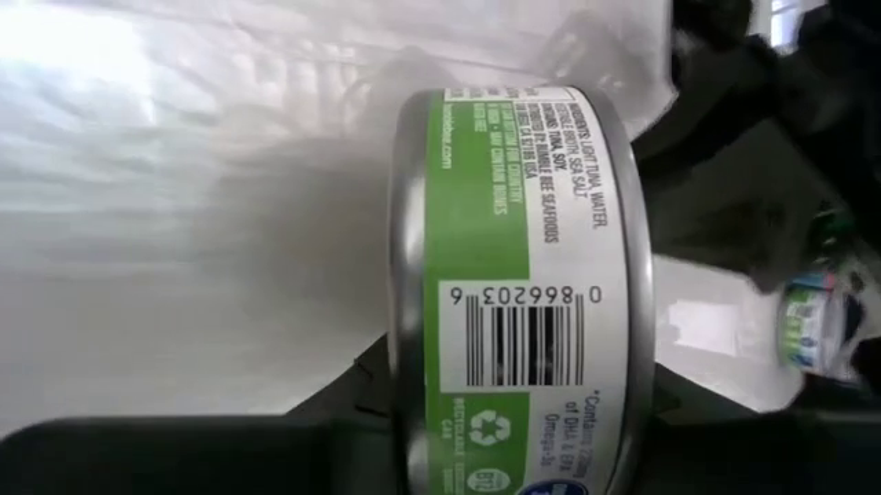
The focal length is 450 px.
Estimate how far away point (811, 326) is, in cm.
37.8
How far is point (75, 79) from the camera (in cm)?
8.2
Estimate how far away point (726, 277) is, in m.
0.296
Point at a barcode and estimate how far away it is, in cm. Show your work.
Position in the image: (525, 348)
Endpoints: (467, 341), (583, 340)
Apparent size = √((583 − 467)² + (341 − 340)²) = 116 px
Physical size ≈ 1.5 cm
Distance from the camera = focal length × physical size ÷ apparent size = 450 × 1.5 ÷ 116 = 5.8 cm
